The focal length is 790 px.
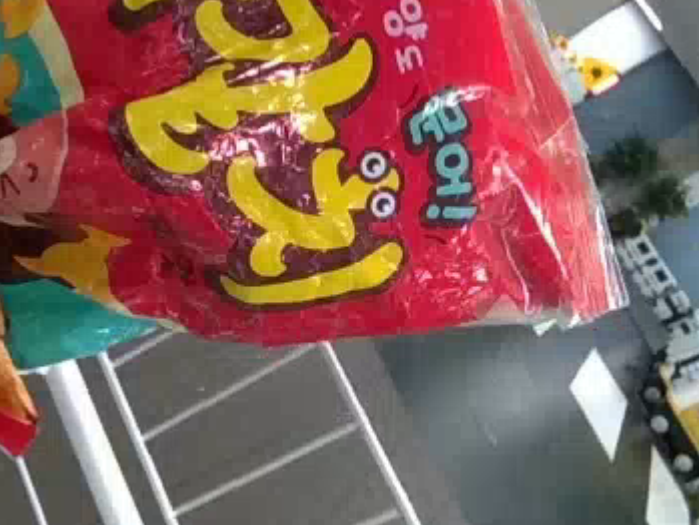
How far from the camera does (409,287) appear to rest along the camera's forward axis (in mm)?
187

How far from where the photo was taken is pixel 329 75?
0.170 m

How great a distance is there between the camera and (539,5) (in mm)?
1608

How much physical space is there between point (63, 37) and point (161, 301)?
0.221 feet

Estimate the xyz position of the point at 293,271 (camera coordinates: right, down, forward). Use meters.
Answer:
(-0.013, 0.002, 0.178)

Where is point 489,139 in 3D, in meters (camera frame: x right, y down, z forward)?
(0.031, -0.028, 0.180)

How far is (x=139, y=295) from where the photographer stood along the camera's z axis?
192 mm

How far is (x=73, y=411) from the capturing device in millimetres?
273

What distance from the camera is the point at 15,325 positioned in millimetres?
205

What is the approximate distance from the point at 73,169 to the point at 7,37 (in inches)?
1.52

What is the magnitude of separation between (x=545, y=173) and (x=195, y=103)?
87 millimetres

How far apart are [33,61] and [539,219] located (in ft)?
0.403

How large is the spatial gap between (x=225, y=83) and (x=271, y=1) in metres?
0.021

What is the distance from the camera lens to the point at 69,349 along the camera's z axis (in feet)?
0.703

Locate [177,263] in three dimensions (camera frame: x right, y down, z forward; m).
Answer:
(-0.040, 0.000, 0.182)

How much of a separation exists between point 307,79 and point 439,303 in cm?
6.2

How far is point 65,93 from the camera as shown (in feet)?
0.549

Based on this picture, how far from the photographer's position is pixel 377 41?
17.1 centimetres
